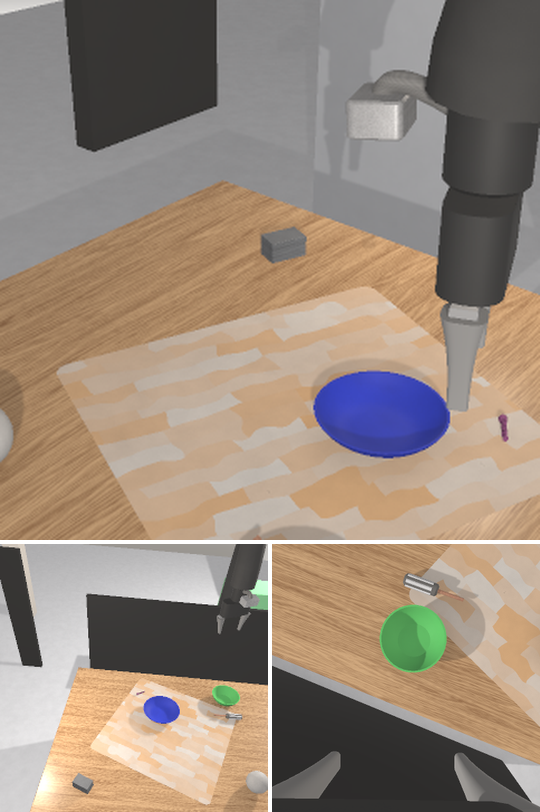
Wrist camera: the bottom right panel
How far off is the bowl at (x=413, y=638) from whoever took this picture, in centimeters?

41.5 cm.

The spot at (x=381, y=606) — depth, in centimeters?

41.9 cm.

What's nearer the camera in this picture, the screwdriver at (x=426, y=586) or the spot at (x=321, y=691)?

The screwdriver at (x=426, y=586).

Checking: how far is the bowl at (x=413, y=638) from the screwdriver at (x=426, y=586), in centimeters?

8.9 cm.

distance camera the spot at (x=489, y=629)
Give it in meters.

0.405 m.

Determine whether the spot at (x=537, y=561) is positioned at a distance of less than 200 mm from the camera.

Nope.

